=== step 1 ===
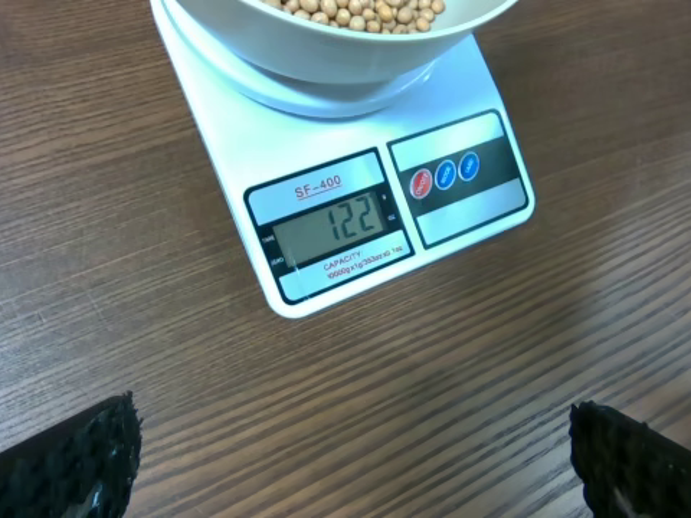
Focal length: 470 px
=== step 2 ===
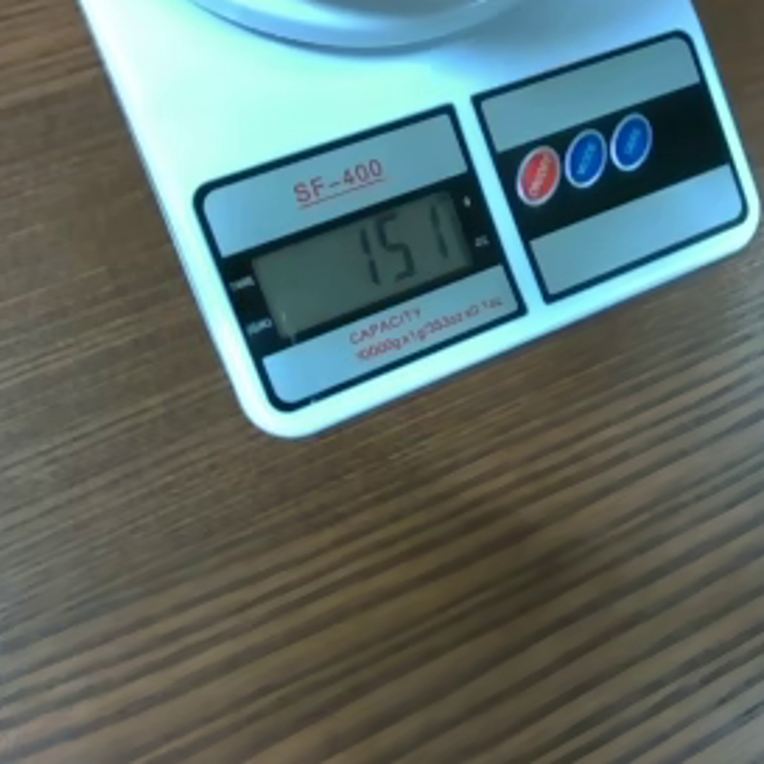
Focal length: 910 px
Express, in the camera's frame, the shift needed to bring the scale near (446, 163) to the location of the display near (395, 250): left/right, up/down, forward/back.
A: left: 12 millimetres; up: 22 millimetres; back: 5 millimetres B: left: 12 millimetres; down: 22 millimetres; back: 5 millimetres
B
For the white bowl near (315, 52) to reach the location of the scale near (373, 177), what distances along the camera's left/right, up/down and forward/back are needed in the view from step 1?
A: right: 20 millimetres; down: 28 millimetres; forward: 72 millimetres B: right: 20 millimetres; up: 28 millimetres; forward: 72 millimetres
A
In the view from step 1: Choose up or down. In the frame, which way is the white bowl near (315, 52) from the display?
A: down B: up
B
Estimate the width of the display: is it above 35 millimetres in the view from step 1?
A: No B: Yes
A
